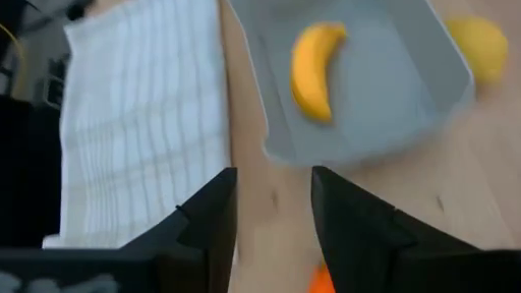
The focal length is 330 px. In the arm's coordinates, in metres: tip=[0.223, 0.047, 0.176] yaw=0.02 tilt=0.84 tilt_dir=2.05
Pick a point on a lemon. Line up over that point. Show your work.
Lemon: at (480, 40)
Going straight down, the gripper lands at: (356, 221)
Error right in the picture ≈ 0.105 m
Error up in the picture ≈ 0.119 m
Picture right, in the arm's axes = (cos(yaw), sin(yaw)) = (cos(0.02), sin(0.02)) = (1.000, 0.020)
Picture up, in the arm's axes = (-sin(yaw), cos(yaw)) = (-0.020, 1.000)
Move = error right × picture right + error up × picture up = 0.105 × (1.000, 0.020) + 0.119 × (-0.020, 1.000) = (0.103, 0.121) m
Goal = tip + move = (0.223, 0.047) + (0.103, 0.121) = (0.326, 0.168) m
Distance to move = √(0.103² + 0.121²) = 0.159 m
Already lined up (within 0.02 m)? 0.159 ≥ 0.02, so no
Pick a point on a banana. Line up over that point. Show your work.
Banana: at (320, 40)
Going straight down, the gripper lands at: (356, 221)
Error right in the picture ≈ -0.010 m
Error up in the picture ≈ 0.158 m
Picture right, in the arm's axes = (cos(yaw), sin(yaw)) = (cos(0.02), sin(0.02)) = (1.000, 0.020)
Picture up, in the arm's axes = (-sin(yaw), cos(yaw)) = (-0.020, 1.000)
Move = error right × picture right + error up × picture up = -0.010 × (1.000, 0.020) + 0.158 × (-0.020, 1.000) = (-0.013, 0.158) m
Goal = tip + move = (0.223, 0.047) + (-0.013, 0.158) = (0.210, 0.205) m
Distance to move = √((-0.013)² + 0.158²) = 0.159 m
Already lined up (within 0.02 m)? 0.159 ≥ 0.02, so no
